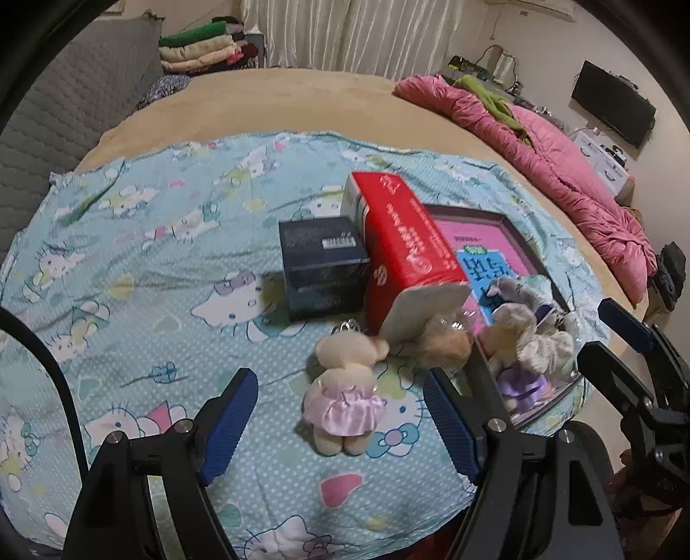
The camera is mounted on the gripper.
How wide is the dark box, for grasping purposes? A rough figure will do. It measures about 7 centimetres.
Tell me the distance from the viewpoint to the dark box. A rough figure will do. Roughly 22 centimetres.
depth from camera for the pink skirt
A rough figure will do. 18 centimetres or so.
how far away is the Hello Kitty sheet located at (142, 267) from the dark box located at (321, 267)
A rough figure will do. Close to 22 centimetres.
